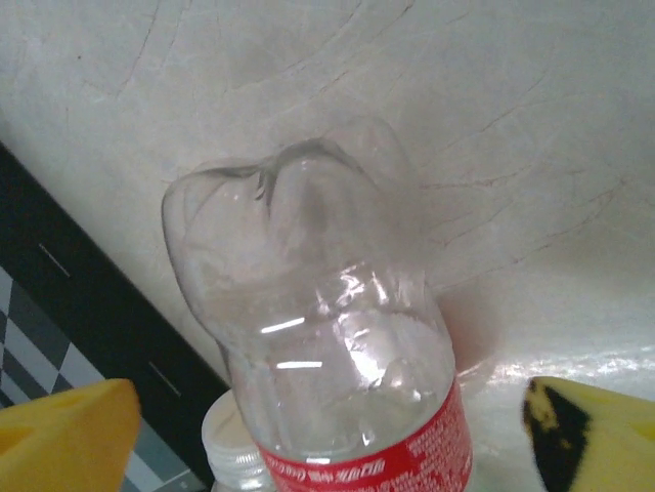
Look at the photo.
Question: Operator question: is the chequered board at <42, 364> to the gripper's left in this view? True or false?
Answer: true

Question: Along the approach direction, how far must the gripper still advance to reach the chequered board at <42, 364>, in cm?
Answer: about 9.7 cm

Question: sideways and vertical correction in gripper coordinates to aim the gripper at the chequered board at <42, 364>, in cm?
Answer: left 15.3 cm and down 7.9 cm

